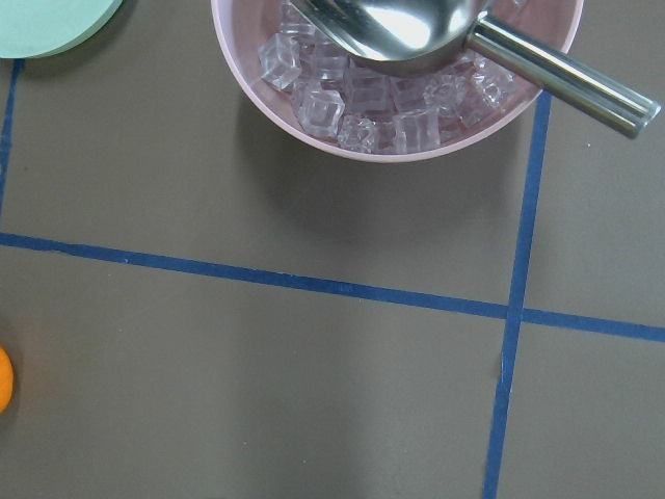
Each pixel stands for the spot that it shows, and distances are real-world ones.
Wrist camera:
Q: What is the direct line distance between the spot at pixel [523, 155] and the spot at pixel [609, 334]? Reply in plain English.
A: Roughly 13.9 centimetres.
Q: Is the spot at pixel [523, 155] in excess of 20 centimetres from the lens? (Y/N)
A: Y
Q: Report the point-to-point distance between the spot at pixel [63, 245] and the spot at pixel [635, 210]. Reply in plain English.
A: About 42.2 centimetres.
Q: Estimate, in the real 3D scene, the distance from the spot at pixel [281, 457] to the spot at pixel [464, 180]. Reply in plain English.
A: Roughly 24.3 centimetres.
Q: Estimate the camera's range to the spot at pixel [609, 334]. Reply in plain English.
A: Roughly 33.6 centimetres from the viewpoint.
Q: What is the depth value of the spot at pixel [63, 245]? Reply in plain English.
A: Looks like 37.1 centimetres.
